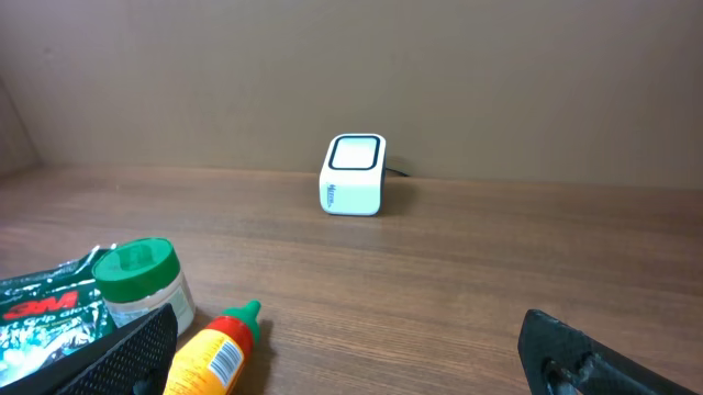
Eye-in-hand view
From the look of it, the spot at (68, 212) is 23.9 inches from the camera.
Relative to the camera, the spot at (681, 49) sits at a depth of 18.0 inches.
Between the spot at (520, 43) and the spot at (57, 149), the one more in the foreground is the spot at (520, 43).
Checking the spot at (361, 19) against the spot at (70, 338), the one with less depth is the spot at (70, 338).
Seen from the camera, the spot at (411, 196) lies at a depth of 22.4 inches.
The direct distance between the spot at (68, 212) and the spot at (70, 338) works out to 14.9 inches.
The spot at (361, 19) and the spot at (411, 196) are 11.2 inches apart.
